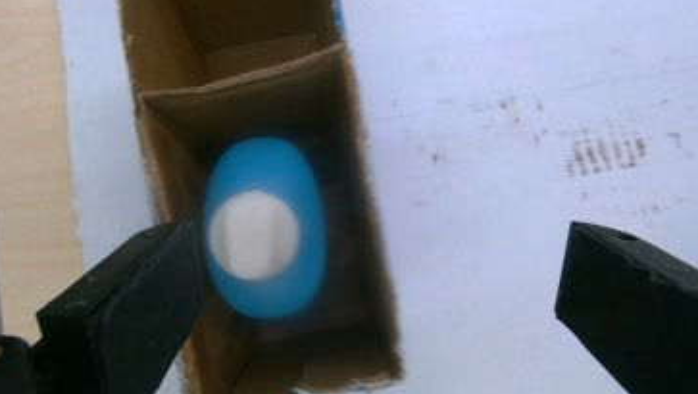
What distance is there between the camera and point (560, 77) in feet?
1.220

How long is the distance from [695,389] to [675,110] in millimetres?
402

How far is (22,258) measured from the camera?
0.352 m

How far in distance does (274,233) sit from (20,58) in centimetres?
37.4

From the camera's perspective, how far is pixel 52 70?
1.205ft

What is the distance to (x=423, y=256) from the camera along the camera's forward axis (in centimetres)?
35.0

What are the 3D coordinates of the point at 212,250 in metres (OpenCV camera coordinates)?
(-0.051, 0.020, 0.153)

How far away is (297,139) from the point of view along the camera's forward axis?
0.339 metres

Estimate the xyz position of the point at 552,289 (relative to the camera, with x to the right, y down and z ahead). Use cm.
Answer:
(17.1, 7.8, 35.3)

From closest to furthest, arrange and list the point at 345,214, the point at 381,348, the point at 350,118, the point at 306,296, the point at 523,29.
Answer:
the point at 306,296 < the point at 350,118 < the point at 381,348 < the point at 345,214 < the point at 523,29

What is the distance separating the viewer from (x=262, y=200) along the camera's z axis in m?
0.153

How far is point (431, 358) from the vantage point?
13.47 inches

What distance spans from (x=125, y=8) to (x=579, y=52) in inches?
14.14

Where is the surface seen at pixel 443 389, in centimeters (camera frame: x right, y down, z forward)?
(7.7, 15.9, 34.0)

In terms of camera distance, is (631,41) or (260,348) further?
(631,41)

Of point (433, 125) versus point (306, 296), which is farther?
point (433, 125)

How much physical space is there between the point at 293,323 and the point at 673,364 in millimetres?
294

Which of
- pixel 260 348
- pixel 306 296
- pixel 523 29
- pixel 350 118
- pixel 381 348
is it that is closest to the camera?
pixel 306 296

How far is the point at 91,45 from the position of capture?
36.0 centimetres

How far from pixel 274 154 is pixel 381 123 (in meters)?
0.187

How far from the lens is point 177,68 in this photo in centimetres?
25.9

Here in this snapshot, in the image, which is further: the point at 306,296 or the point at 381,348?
the point at 381,348

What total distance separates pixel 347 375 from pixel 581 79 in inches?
13.00
